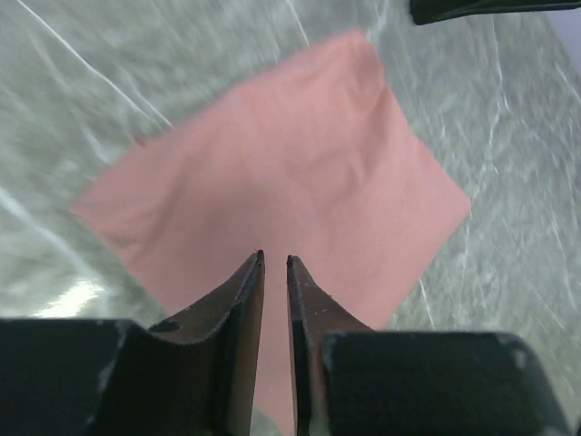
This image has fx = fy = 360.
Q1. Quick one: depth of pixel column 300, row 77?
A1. 28 centimetres

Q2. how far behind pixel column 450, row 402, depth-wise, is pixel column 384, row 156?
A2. 28 centimetres

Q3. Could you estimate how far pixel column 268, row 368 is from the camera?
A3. 25 centimetres

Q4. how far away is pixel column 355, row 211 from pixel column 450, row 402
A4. 26 centimetres

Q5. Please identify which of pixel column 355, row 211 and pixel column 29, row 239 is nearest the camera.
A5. pixel column 29, row 239

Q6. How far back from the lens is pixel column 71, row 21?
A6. 24 centimetres

